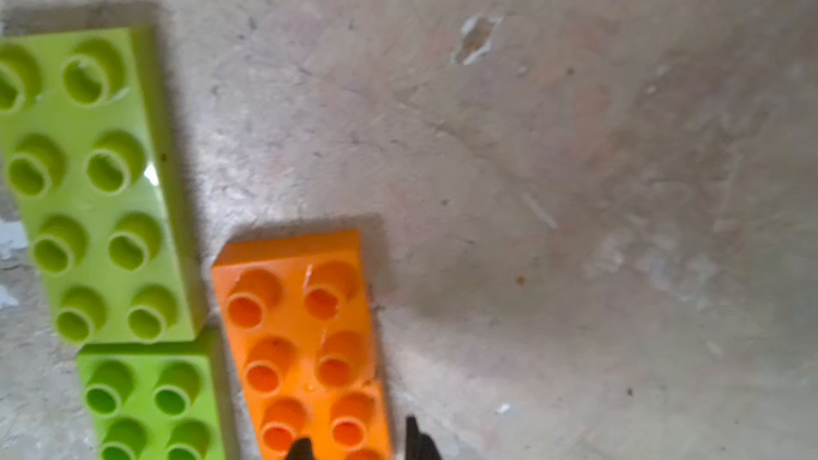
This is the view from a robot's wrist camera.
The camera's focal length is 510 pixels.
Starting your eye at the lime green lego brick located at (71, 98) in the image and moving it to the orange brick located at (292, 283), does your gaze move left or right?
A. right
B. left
A

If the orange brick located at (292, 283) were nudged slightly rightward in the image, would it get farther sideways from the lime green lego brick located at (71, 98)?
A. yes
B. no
A

